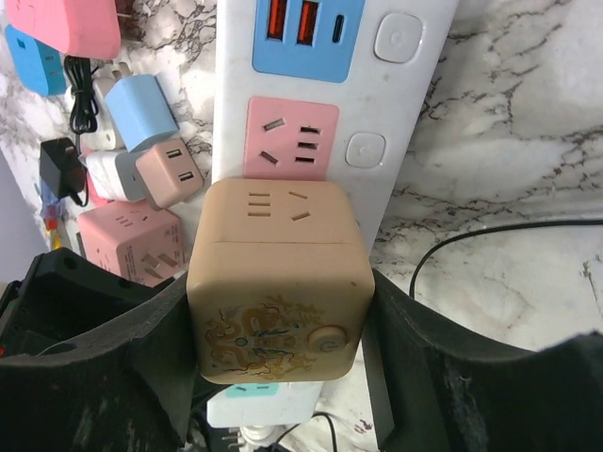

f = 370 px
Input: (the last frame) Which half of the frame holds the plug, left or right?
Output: left
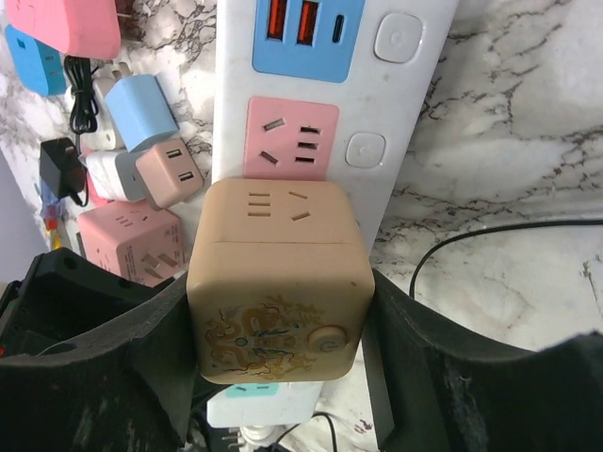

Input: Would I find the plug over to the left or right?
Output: left
